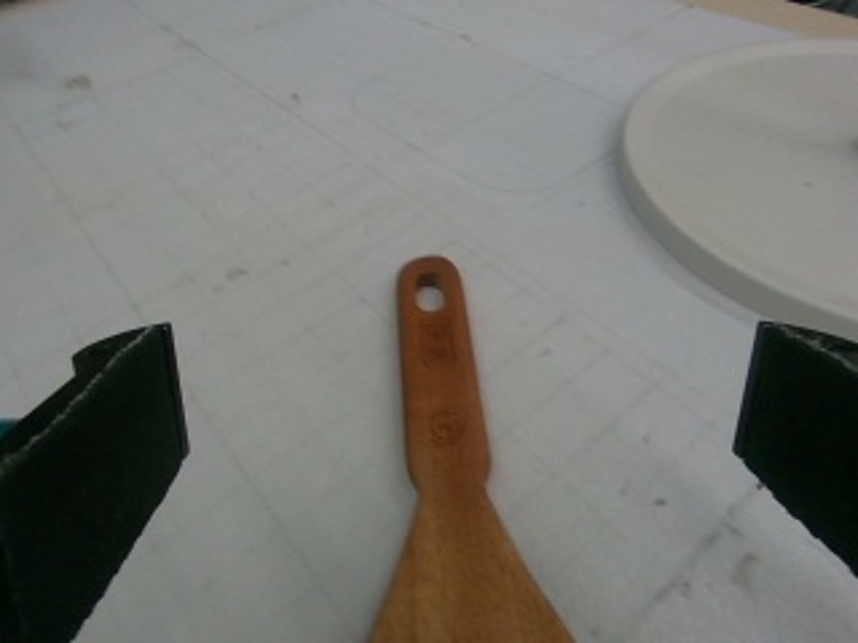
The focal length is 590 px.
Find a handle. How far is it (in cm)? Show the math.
Location: (446, 435)
Opposite edges: (404, 380), (476, 372)
Size in pixels = √((476 − 404)² + (380 − 372)²) = 72 px
True size ≈ 2.3 cm
Depth = focal length × true size ÷ size in pixels = 590 × 2.3 ÷ 72 = 18.8 cm
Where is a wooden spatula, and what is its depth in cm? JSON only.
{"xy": [465, 596], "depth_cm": 14.6}
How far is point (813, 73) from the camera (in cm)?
28.0
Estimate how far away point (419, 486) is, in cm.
16.7
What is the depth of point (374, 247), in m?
0.243
